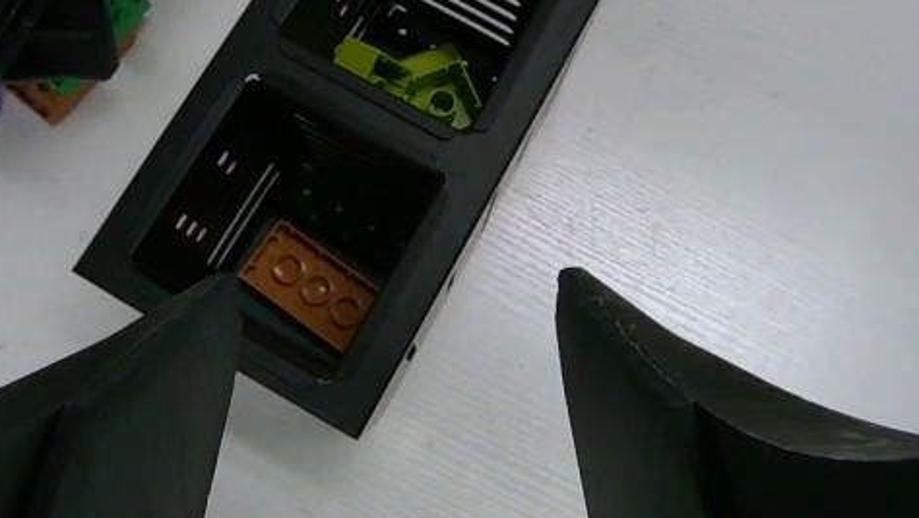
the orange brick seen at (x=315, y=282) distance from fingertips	20.0 cm.
